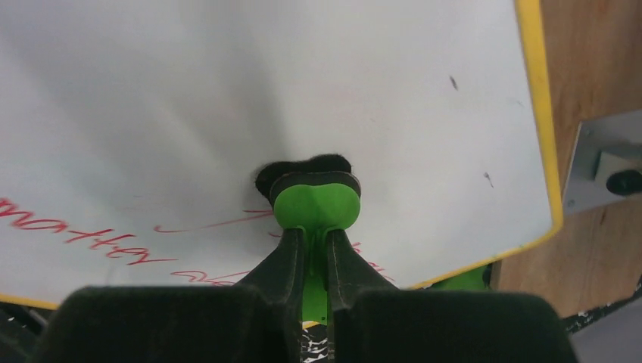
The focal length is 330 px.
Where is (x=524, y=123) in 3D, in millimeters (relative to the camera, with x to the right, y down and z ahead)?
(81, -24, 130)

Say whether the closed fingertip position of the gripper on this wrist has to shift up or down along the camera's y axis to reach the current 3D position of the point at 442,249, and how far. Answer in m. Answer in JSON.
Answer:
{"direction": "down", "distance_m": 0.023}

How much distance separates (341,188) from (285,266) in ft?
0.14

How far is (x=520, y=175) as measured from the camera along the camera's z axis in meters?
0.15

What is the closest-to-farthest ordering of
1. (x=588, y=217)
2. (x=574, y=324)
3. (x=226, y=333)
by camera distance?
(x=226, y=333), (x=588, y=217), (x=574, y=324)

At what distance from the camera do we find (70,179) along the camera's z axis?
0.12 m

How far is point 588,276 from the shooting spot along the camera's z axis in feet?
1.29

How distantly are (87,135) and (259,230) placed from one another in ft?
0.27

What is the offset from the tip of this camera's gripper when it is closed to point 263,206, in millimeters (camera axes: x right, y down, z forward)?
(-19, -7, 3)

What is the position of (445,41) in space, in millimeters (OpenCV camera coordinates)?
(38, -44, 101)

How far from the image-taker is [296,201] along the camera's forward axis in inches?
4.77

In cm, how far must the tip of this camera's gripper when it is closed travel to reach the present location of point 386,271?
8.6

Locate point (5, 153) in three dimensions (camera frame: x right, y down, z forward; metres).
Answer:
(-0.105, -0.010, 0.108)

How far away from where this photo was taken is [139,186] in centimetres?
13.0

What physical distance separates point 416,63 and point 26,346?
357 mm

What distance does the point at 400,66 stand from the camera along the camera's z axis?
0.347 feet

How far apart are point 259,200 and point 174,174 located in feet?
0.12

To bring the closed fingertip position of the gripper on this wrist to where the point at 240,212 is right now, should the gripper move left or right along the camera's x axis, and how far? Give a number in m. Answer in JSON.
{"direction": "left", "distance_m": 0.030}

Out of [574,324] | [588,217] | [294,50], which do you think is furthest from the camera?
[574,324]

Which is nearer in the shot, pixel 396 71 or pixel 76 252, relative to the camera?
pixel 396 71

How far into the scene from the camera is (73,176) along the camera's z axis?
0.395ft

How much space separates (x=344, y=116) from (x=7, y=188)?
0.13 meters

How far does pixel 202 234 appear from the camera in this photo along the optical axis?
0.16 metres

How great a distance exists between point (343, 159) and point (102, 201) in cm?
10.0

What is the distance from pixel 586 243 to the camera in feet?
1.20

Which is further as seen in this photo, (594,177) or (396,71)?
(594,177)

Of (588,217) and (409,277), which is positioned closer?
(409,277)
